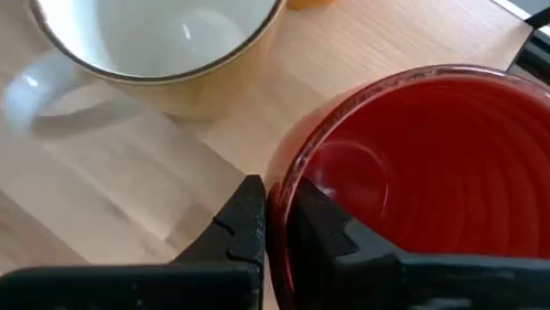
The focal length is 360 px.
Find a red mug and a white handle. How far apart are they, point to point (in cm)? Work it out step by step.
Red mug: at (442, 150), depth ≈ 13.1 cm
White handle: at (52, 75), depth ≈ 12.7 cm
Difference in the image plane ≈ 14.4 cm
Depth difference = 13.1 − 12.7 = 0.4 cm
Distance = √(difference in the image plane² + depth difference²) = √(14.4² + 0.4²) = 14.4 cm
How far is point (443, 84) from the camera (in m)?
0.102
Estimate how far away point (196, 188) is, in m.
0.269
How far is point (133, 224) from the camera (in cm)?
26.4
